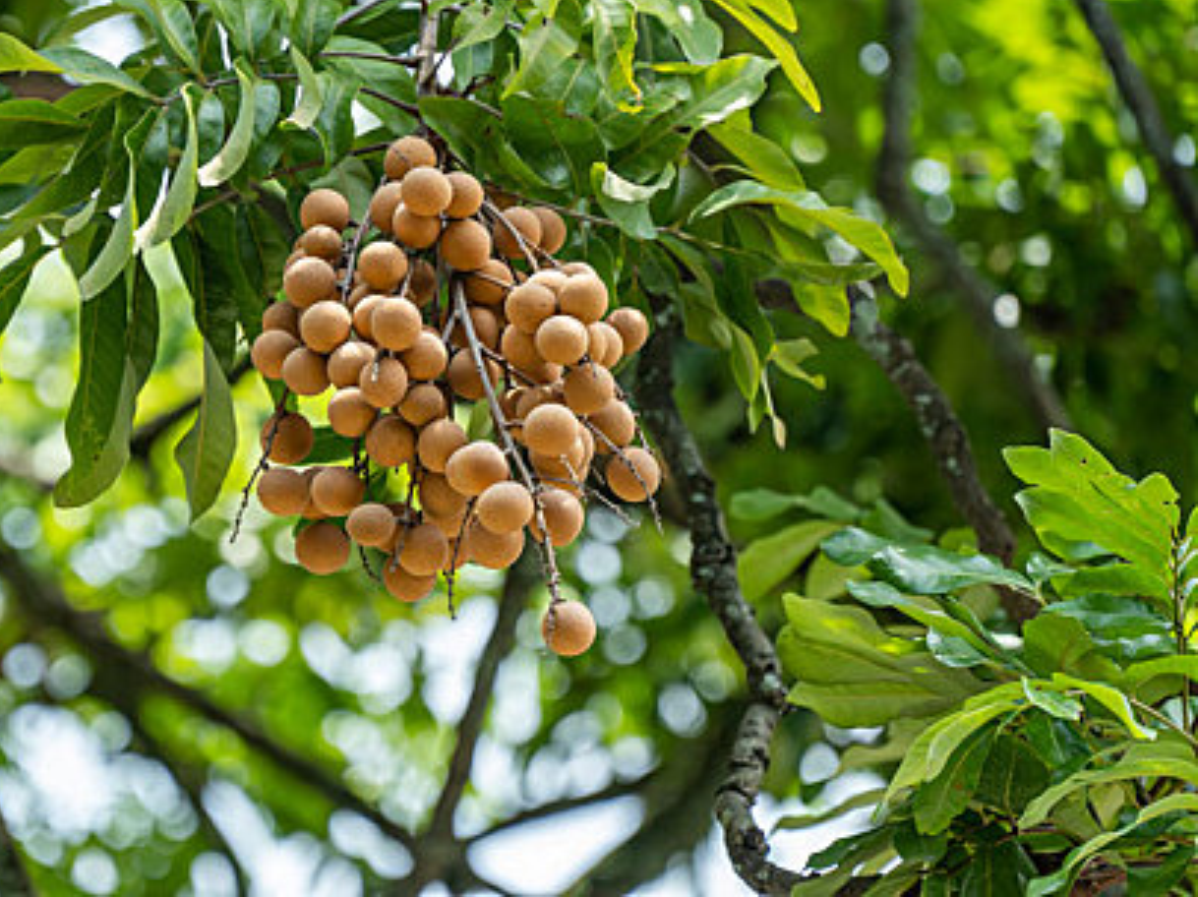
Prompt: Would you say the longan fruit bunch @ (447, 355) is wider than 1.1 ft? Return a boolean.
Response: False

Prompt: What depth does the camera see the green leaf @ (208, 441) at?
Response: 4.8 ft

